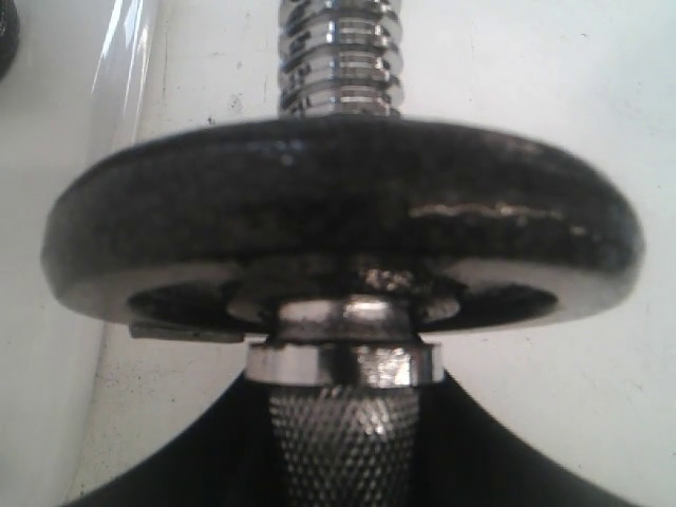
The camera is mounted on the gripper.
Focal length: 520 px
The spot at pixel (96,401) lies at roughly 16.0 cm from the camera.
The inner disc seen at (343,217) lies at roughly 5.1 cm from the camera.
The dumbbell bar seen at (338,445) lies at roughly 7.0 cm from the camera.
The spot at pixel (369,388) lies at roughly 7.0 cm from the camera.
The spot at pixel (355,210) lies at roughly 5.1 cm from the camera.
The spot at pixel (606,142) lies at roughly 25.6 cm from the camera.
